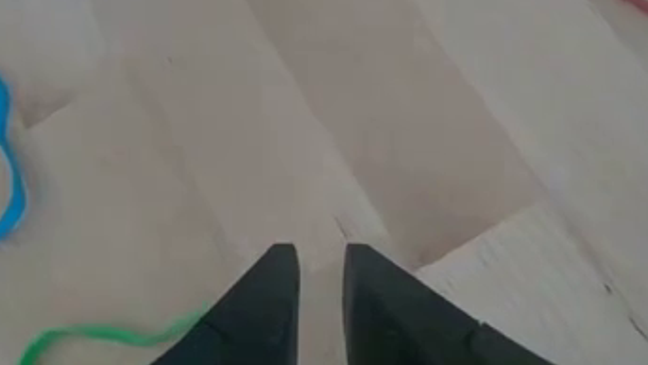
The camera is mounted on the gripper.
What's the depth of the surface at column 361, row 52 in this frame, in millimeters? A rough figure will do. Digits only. 209
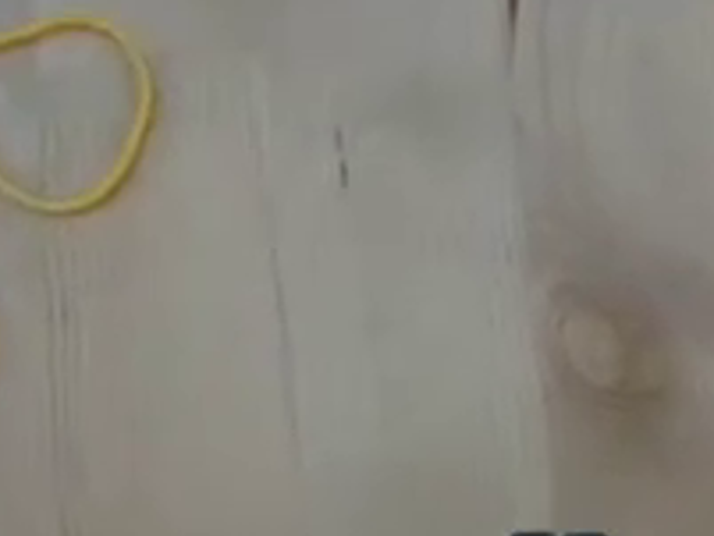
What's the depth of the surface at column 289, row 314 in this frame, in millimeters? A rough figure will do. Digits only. 223
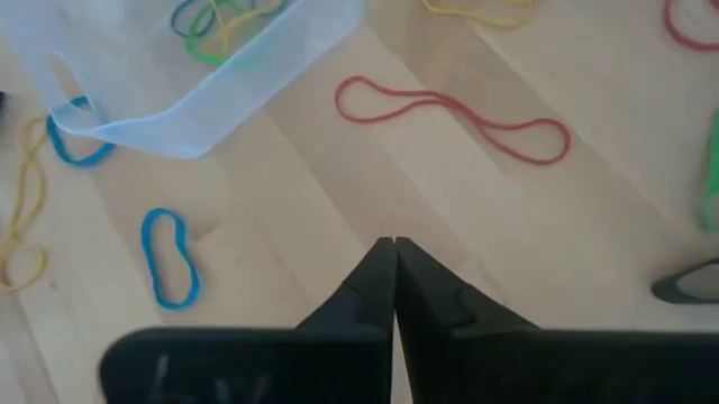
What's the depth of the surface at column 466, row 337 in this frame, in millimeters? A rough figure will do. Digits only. 56
